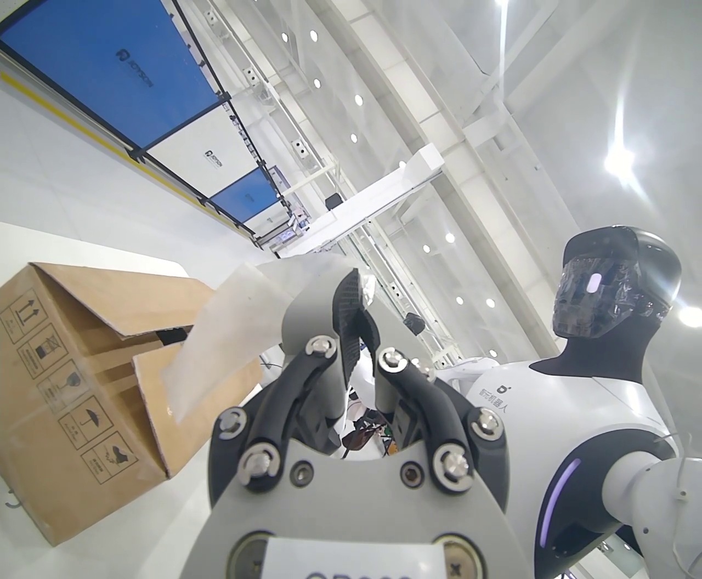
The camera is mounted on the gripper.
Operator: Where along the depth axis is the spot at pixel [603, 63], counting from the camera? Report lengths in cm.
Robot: 232 cm.
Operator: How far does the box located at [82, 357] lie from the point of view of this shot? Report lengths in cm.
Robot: 22 cm.
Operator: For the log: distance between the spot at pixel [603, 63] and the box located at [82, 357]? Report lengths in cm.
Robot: 418 cm.
